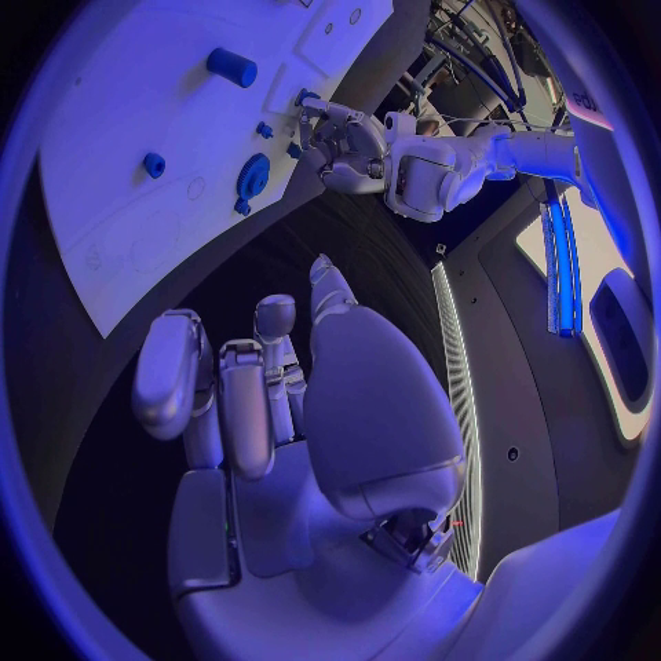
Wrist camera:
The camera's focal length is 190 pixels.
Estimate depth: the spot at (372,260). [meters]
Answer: 1.56 metres
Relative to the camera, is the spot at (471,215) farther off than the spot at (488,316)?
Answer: yes
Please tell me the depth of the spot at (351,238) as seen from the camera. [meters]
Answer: 1.48 metres
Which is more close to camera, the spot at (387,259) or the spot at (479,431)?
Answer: the spot at (479,431)
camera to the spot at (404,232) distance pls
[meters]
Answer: 2.41 metres
